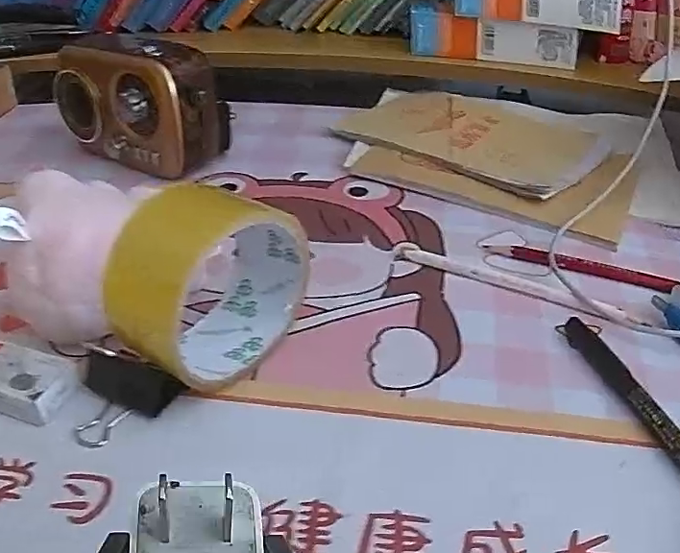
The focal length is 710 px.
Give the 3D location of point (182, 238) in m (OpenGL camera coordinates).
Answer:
(-0.059, 0.015, -0.269)

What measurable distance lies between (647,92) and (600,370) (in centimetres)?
35.1

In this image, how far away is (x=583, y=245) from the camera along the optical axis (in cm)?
41.9

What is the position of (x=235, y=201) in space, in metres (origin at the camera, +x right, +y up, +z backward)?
(-0.042, 0.031, -0.293)

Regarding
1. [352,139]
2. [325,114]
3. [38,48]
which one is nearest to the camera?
[352,139]

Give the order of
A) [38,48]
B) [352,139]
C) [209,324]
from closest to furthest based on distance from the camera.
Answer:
[209,324] < [352,139] < [38,48]

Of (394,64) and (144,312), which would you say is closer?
(144,312)

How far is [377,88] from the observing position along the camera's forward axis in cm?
63.4

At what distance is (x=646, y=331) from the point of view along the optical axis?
0.34m

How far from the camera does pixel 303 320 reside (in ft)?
1.17

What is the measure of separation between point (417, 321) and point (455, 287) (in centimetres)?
3.8

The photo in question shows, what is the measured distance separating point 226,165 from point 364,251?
0.15 m

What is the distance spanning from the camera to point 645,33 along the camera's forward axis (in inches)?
23.80

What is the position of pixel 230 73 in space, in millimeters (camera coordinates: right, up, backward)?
(-95, 190, -642)

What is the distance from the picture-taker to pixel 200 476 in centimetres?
27.0

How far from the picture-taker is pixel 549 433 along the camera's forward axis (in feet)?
0.97

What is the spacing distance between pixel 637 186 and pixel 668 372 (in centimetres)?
19.2

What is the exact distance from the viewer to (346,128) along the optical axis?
54.3 centimetres

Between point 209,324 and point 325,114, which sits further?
point 325,114

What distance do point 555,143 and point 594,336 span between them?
23.1 cm

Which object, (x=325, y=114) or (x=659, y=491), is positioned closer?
(x=659, y=491)

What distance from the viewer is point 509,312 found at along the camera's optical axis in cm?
36.4

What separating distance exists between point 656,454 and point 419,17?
42.9cm
